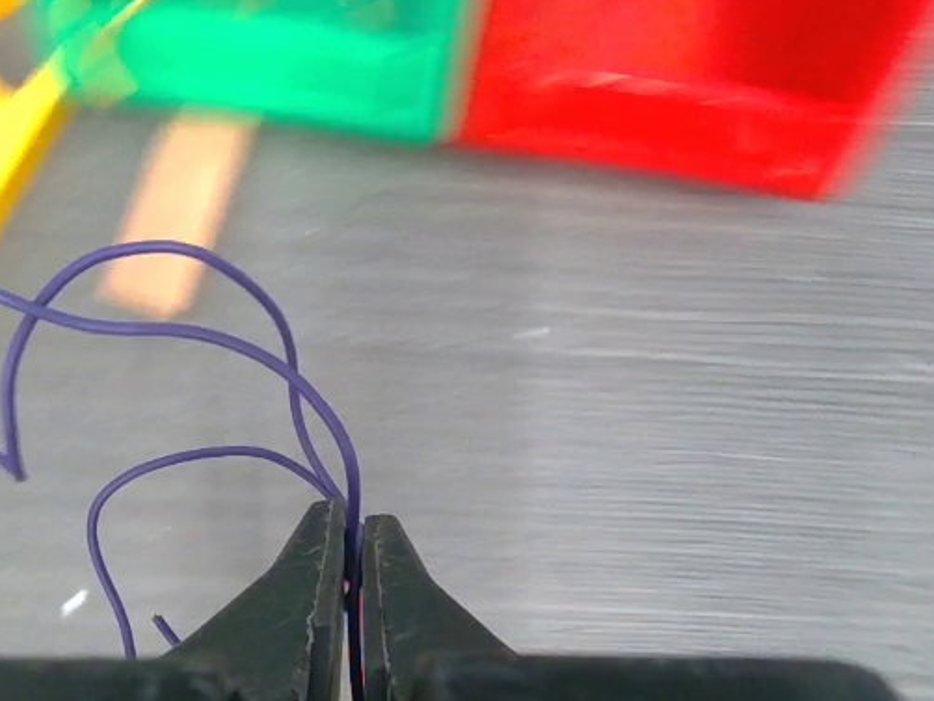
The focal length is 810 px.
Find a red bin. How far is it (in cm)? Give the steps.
Position in the image: (728, 88)
Endpoints: (469, 94), (895, 94)
Size in pixels = 895 - 469 = 426 px
Actual size ≈ 11.8 cm
Distance = focal length · actual size / size in pixels = 810 · 11.8 / 426 = 22.4 cm
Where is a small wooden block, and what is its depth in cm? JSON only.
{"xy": [192, 168], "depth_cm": 25.9}
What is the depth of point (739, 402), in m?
0.271
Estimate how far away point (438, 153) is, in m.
0.274
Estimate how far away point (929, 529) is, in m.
0.269
